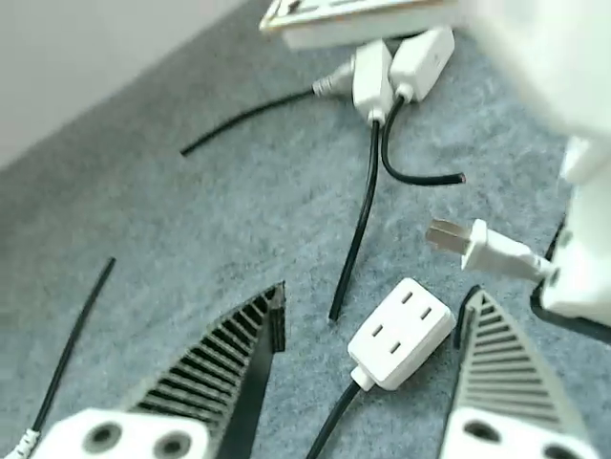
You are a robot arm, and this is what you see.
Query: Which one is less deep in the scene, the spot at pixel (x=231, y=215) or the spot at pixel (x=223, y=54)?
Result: The spot at pixel (x=231, y=215) is the nearer one.
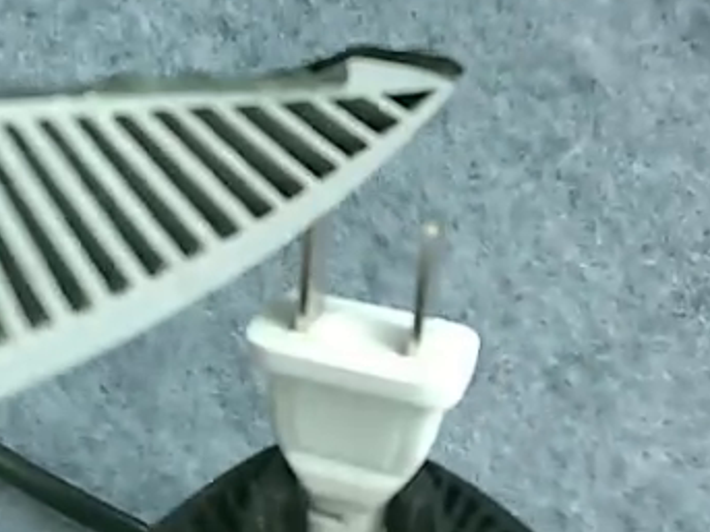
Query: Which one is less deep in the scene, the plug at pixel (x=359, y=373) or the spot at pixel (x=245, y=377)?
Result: The plug at pixel (x=359, y=373) is the nearer one.
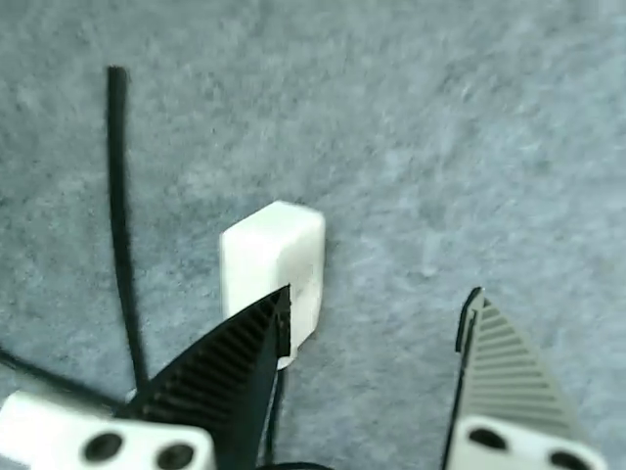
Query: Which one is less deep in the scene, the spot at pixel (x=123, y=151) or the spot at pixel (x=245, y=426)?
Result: The spot at pixel (x=245, y=426) is the nearer one.
